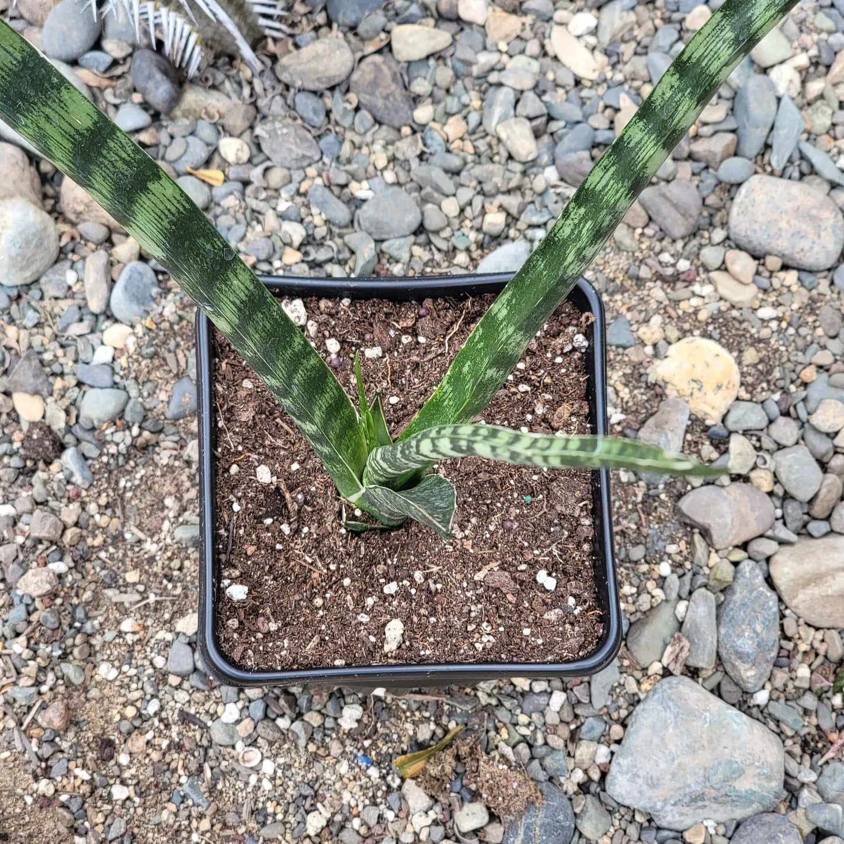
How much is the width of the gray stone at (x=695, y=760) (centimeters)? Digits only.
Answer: 5.0
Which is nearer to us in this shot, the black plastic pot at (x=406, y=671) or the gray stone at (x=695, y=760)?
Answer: black plastic pot
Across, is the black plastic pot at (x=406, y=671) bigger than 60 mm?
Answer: yep
